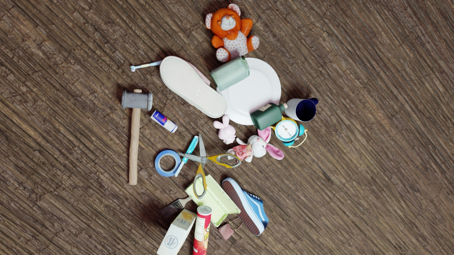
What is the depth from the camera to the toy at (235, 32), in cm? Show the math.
Edge pixels: (223, 8), (241, 55)
Actual size parallel to the image plane: about 17.1 cm
Size in the image = sqrt((241 - 223)^2 + (55 - 8)^2) = 50 px
Focal length: about 330 px
Distance from the camera = focal length * actual size / size in the image = 330 * 17.1 / 50 = 112.9 cm
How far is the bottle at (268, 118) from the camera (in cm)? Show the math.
Edge pixels: (253, 123), (286, 104)
Actual size parallel to the image plane: about 13.7 cm
Size in the image = sqrt((286 - 253)^2 + (123 - 104)^2) = 38 px
Distance from the camera = focal length * actual size / size in the image = 330 * 13.7 / 38 = 119.0 cm
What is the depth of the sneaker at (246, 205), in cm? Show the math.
Edge pixels: (226, 178), (265, 228)
Actual size parallel to the image plane: about 23.8 cm
Size in the image = sqrt((265 - 226)^2 + (228 - 178)^2) = 63 px
Distance from the camera = focal length * actual size / size in the image = 330 * 23.8 / 63 = 124.7 cm
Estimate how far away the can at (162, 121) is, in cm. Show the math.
Edge pixels: (152, 113), (176, 130)
Actual size parallel to the image plane: about 9.9 cm
Size in the image = sqrt((176 - 152)^2 + (130 - 113)^2) = 29 px
Distance from the camera = focal length * actual size / size in the image = 330 * 9.9 / 29 = 112.7 cm
